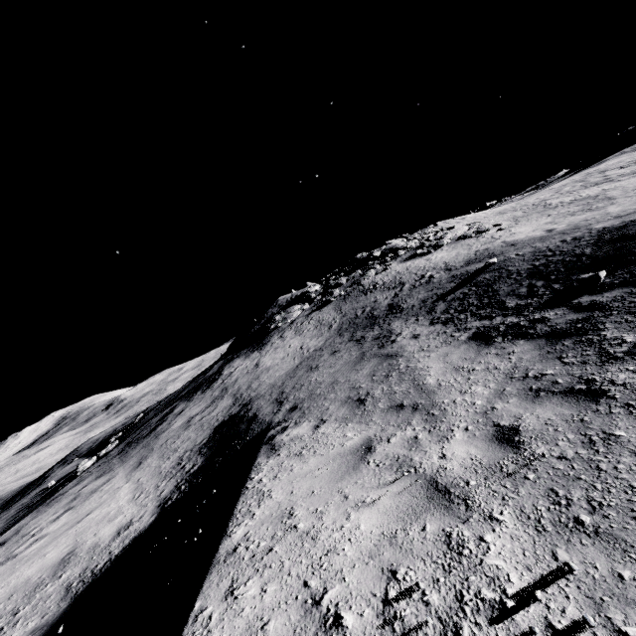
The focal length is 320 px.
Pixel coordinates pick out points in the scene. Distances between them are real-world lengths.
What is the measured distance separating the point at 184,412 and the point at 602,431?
15544 millimetres

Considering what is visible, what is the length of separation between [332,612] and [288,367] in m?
12.3

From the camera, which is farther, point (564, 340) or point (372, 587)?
point (564, 340)

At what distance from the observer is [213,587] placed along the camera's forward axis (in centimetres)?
295

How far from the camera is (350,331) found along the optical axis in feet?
48.9

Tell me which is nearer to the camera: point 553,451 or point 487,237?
point 553,451

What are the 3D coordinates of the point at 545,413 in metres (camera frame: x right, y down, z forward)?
(2.66, 1.12, 3.72)

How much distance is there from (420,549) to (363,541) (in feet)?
1.75

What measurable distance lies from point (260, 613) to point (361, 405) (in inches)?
181

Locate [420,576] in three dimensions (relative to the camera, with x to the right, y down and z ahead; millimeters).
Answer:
(752, 1894, 2326)

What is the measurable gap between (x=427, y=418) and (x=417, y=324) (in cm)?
607

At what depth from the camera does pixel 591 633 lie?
1682 millimetres

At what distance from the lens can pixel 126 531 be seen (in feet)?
26.0

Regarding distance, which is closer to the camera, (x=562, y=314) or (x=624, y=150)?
(x=562, y=314)

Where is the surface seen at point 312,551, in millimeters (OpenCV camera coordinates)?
(-51, 2163, 2951)

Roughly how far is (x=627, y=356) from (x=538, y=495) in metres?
2.59

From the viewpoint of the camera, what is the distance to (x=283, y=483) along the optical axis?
466 centimetres

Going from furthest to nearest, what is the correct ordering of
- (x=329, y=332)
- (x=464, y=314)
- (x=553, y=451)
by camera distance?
(x=329, y=332) > (x=464, y=314) > (x=553, y=451)

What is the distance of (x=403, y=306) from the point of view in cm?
1384

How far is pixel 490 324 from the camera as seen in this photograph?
25.3 feet

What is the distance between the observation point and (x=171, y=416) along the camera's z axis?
15.6m

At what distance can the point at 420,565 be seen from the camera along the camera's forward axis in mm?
2416

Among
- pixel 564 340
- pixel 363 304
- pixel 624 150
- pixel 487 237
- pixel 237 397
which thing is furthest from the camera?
pixel 624 150
